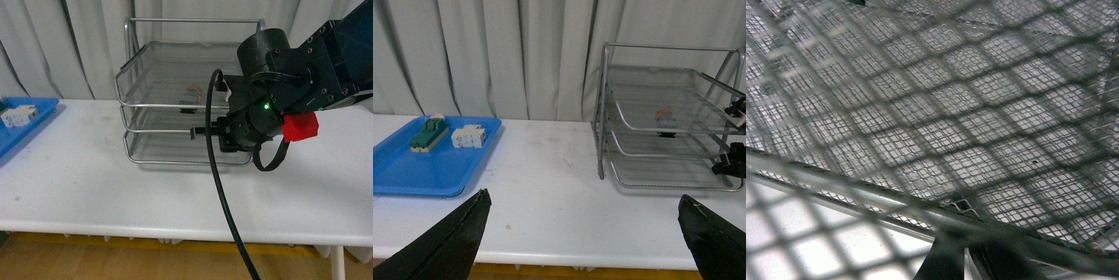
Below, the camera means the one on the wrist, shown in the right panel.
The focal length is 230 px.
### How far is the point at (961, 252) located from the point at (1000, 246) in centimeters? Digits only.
1.2

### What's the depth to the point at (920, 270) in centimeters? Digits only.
6.1

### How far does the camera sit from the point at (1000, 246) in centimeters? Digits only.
6.7

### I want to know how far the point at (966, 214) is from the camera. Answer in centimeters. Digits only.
7.8

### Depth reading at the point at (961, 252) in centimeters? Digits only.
6.7

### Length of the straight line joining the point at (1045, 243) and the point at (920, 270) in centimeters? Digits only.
4.3

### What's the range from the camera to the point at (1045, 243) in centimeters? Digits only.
7.5

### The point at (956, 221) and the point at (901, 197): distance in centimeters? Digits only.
2.1

